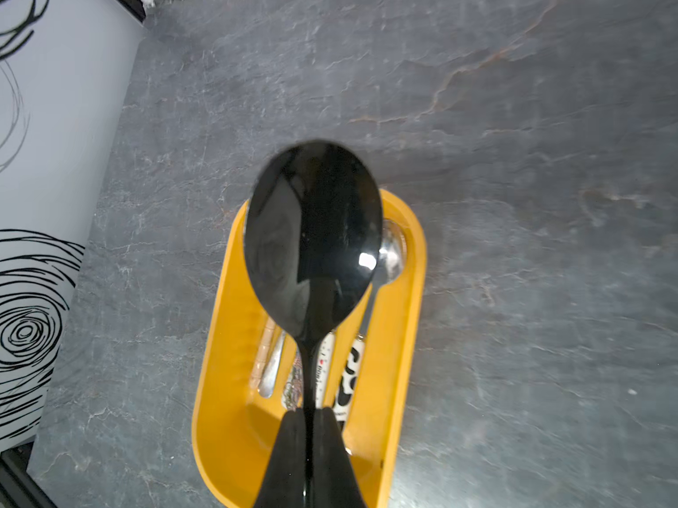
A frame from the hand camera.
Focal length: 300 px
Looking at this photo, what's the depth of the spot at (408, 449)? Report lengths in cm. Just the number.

24.9

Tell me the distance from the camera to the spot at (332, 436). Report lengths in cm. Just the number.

8.0

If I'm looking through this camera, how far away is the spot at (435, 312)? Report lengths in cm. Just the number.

25.8

